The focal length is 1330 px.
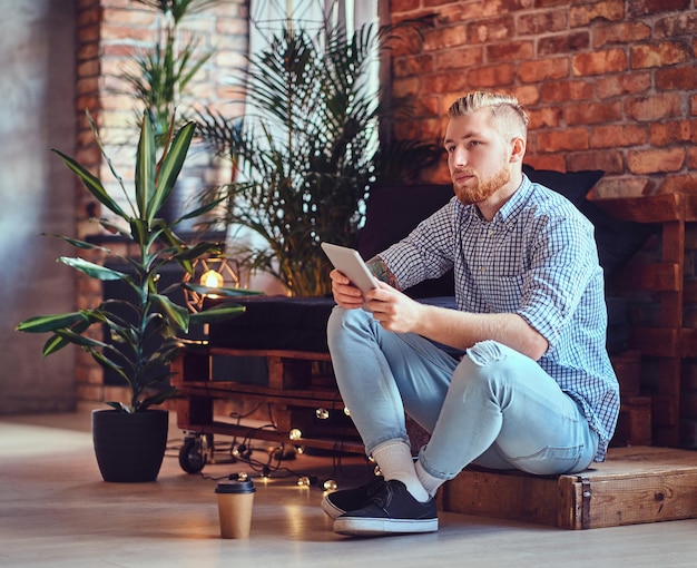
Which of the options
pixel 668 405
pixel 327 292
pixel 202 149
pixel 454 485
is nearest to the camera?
pixel 454 485

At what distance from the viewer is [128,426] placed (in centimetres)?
425

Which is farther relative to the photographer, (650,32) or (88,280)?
(88,280)

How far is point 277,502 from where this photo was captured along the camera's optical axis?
3789 mm

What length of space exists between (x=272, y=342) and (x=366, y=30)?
1773 mm

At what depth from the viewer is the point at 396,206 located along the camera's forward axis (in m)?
4.55

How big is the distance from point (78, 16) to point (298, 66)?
2.11 metres

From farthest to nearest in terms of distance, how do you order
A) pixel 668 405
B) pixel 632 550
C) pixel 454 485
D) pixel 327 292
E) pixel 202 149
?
1. pixel 202 149
2. pixel 327 292
3. pixel 668 405
4. pixel 454 485
5. pixel 632 550

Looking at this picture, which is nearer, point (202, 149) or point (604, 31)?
point (604, 31)

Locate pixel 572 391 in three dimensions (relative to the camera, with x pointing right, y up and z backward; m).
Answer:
(0.56, -0.27, -3.30)

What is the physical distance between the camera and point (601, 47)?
15.1 feet

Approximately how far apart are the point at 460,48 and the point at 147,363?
1.80 m

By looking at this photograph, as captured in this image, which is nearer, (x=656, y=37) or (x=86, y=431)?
(x=656, y=37)

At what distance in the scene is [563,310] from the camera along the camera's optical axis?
311 centimetres

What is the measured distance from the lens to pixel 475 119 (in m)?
3.35

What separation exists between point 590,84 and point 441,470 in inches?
78.5

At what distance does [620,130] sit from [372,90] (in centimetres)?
153

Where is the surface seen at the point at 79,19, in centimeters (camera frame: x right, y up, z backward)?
(-137, 134, -674)

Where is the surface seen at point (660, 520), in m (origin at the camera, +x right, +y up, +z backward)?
(0.81, -0.61, -3.43)

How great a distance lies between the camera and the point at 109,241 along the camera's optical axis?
21.6 ft

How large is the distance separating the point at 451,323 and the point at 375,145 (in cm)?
257

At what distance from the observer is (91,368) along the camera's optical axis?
676cm

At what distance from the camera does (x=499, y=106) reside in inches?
134
